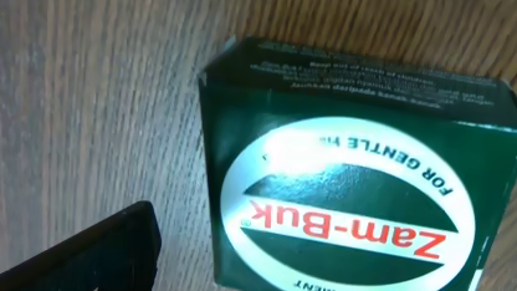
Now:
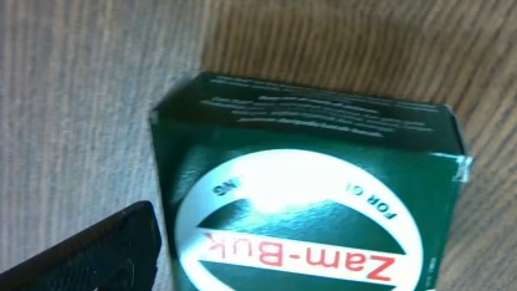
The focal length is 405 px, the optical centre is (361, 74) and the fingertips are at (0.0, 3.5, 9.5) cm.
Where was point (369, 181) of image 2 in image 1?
[426, 154]
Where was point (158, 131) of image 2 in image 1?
[206, 93]
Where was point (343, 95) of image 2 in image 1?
[394, 65]
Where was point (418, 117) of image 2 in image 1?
[475, 90]
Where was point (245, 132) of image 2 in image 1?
[298, 98]
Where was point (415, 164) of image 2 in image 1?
[476, 138]
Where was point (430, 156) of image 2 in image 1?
[493, 130]
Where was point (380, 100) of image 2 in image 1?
[434, 71]
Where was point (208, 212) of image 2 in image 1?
[255, 178]
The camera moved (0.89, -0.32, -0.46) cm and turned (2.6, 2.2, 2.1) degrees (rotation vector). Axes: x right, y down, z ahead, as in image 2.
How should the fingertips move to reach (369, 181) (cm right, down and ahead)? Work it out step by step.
Match in image 1: (426, 154)
Lens distortion: small
Corrected for the turn = (426, 154) rotated by (-2.6, -2.2, -2.1) degrees = (414, 171)
Disparity in x = 414 - 369 = 45 px
Pixels from centre = 414 - 361 = 53 px
Depth = (focal length · move right - pixels from centre · move ahead) / disparity = (405 · 0.89 - 53 · (-0.46)) / 45 = (360.45 - (-24.38)) / 45 = 384.83 / 45 = 8.6 cm
Right of the camera = (x - centre x) · depth / focal length = (369 - 361) · 8.6 / 405 = 0.2 cm
Down from the camera = (y - centre y) · depth / focal length = (181 - 74) · 8.6 / 405 = 2.3 cm
From the fingertips = (right, down, depth) - fingertips = (0.2, 2.3, 8.6) - (0.0, 3.5, 9.5) = (0.2, -1.2, -0.9) cm
Between the fingers? maybe
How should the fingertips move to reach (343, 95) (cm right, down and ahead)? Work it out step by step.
Match in image 1: (394, 65)
Lens distortion: small
Corrected for the turn = (394, 65) rotated by (-2.6, -2.2, -2.1) degrees = (378, 82)
Disparity in x = 378 - 343 = 35 px
Pixels from centre = 378 - 361 = 17 px
Depth = (focal length · move right - pixels from centre · move ahead) / disparity = (405 · 0.89 - 17 · (-0.46)) / 35 = (360.45 - (-7.82)) / 35 = 368.27 / 35 = 10.5 cm
Right of the camera = (x - centre x) · depth / focal length = (343 - 361) · 10.5 / 405 = -0.5 cm
Down from the camera = (y - centre y) · depth / focal length = (95 - 74) · 10.5 / 405 = 0.5 cm
From the fingertips = (right, down, depth) - fingertips = (-0.5, 0.5, 10.5) - (0.0, 3.5, 9.5) = (-0.5, -3.0, 1.0) cm
Between the fingers? no
